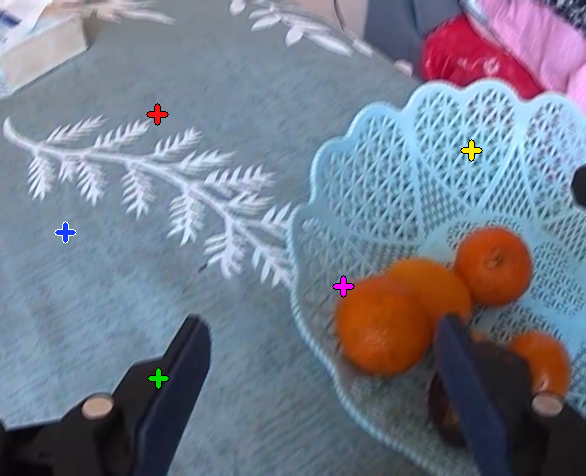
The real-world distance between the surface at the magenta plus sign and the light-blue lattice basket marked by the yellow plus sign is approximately 12.3 cm.
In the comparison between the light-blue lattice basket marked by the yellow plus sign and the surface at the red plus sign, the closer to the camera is the light-blue lattice basket marked by the yellow plus sign.
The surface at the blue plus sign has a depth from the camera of 22.3 cm.
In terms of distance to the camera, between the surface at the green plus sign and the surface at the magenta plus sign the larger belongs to the surface at the magenta plus sign.
